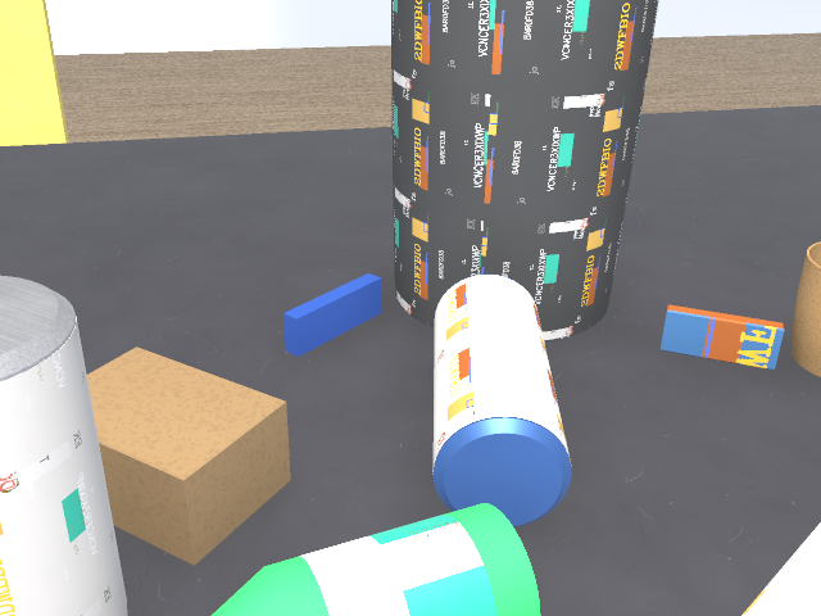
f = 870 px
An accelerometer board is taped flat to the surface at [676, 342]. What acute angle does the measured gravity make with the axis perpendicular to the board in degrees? 90 deg
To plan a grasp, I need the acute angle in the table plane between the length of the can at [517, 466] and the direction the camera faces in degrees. 1 deg
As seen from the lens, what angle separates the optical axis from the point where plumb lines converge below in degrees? 63 deg
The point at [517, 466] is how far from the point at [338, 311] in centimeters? 17.9 cm
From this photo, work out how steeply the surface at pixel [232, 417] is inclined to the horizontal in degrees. 0 deg
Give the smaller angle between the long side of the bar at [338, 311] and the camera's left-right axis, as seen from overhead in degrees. 51 deg
